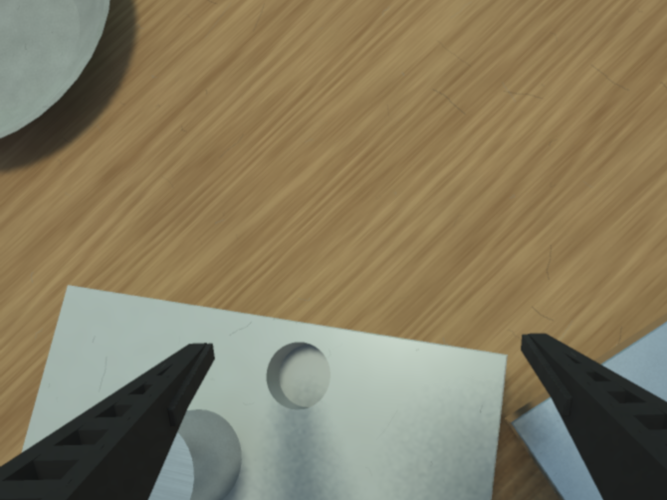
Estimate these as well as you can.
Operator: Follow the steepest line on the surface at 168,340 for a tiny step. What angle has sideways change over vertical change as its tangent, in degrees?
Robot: 90
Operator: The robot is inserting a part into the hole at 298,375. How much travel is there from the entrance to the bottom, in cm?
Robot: 1.5
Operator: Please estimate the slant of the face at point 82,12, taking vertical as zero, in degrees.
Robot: 64
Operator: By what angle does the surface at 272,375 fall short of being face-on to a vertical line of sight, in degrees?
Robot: 90
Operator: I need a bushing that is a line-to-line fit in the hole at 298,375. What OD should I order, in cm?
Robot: 2.4
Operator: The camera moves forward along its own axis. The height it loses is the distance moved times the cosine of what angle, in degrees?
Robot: 19
